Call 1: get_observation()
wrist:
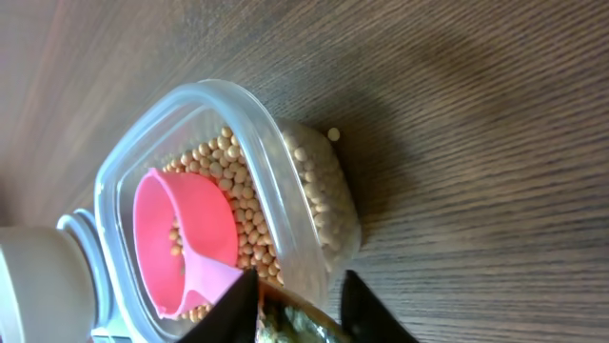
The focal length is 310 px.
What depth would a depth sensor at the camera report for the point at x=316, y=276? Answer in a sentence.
Measured from the camera, the point at x=316, y=276 is 97 mm away.
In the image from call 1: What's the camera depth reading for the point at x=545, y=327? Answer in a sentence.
As far as I can tell, the point at x=545, y=327 is 117 mm from the camera.
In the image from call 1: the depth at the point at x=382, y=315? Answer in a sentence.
Looking through the camera, the point at x=382, y=315 is about 66 mm away.
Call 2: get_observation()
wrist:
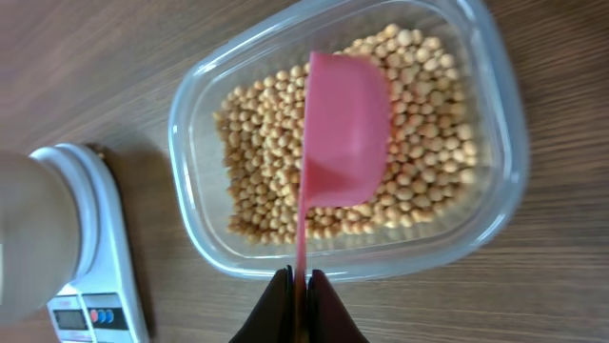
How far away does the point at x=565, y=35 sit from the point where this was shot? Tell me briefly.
The depth at the point at x=565, y=35 is 148 mm.
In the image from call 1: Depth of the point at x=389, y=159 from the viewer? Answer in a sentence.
Measured from the camera, the point at x=389, y=159 is 147 mm away.
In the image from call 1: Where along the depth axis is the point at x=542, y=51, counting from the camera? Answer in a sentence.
The range from the camera to the point at x=542, y=51 is 107 mm.
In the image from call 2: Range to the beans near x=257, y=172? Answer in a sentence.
Measured from the camera, the beans near x=257, y=172 are 179 mm away.
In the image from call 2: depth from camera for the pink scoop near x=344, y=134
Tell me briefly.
The depth of the pink scoop near x=344, y=134 is 135 mm.
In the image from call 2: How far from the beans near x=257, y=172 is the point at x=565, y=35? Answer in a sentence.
The direct distance between the point at x=565, y=35 and the beans near x=257, y=172 works out to 170 mm.
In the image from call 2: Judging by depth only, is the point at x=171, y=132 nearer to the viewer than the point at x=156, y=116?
yes
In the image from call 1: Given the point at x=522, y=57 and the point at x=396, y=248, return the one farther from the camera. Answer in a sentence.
Comparing how far the point at x=522, y=57 and the point at x=396, y=248 are from the camera, the farther is the point at x=396, y=248.
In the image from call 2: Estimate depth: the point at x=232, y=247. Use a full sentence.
The distance between the camera and the point at x=232, y=247 comes out to 166 mm.
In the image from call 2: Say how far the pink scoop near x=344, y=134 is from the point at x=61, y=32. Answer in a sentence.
Between the pink scoop near x=344, y=134 and the point at x=61, y=32, the distance is 395 mm.
